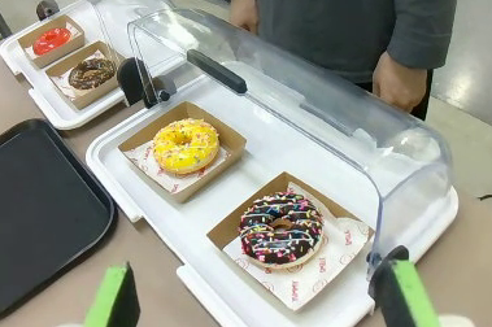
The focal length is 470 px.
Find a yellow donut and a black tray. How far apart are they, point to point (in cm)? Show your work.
Yellow donut: at (184, 145), depth ≈ 62.7 cm
Black tray: at (21, 213), depth ≈ 63.3 cm
Difference across the image ≈ 27.0 cm
Depth difference = 63.3 - 62.7 = 0.6 cm
Distance = √(difference across the image² + depth difference²) = √(27.0² + 0.6²) = 27.0 cm
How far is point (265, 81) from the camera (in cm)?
45.3
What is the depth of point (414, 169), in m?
0.384
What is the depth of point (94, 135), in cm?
73.3
